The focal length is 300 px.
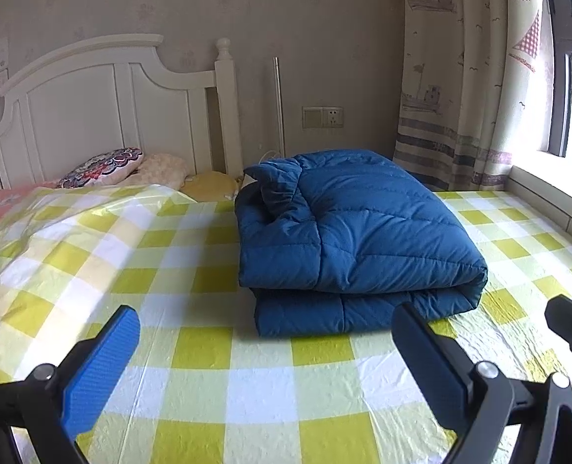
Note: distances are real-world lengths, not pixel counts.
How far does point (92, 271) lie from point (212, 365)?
23.0 centimetres

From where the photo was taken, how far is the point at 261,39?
1.061 m

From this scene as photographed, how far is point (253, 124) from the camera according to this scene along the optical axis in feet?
4.024

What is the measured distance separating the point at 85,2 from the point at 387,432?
1711mm

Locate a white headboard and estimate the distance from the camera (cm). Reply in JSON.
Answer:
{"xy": [104, 109], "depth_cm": 110.8}

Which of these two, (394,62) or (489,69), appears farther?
(394,62)

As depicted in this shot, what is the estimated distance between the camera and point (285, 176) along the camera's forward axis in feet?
1.227

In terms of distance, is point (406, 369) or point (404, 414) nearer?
point (404, 414)

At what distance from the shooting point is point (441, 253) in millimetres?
265

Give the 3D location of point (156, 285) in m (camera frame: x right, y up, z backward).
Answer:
(-0.167, -0.071, -0.369)

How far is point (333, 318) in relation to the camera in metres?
0.277

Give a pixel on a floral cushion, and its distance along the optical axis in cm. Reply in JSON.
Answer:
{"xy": [104, 169], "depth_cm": 90.9}

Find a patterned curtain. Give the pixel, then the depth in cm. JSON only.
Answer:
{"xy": [465, 45], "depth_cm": 65.1}

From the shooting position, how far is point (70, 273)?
1.086 feet

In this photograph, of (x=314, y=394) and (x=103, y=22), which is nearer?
(x=314, y=394)

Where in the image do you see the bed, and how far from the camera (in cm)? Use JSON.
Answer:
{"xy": [267, 415], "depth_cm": 21.7}

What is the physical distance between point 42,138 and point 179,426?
62.63 inches

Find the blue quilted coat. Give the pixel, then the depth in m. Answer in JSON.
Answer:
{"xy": [356, 238], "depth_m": 0.272}

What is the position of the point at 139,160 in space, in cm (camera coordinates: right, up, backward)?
(-56.4, 27.5, -106.0)

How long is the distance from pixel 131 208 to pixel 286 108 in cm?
89.8

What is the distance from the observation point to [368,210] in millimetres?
293

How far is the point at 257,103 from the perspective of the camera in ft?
3.896
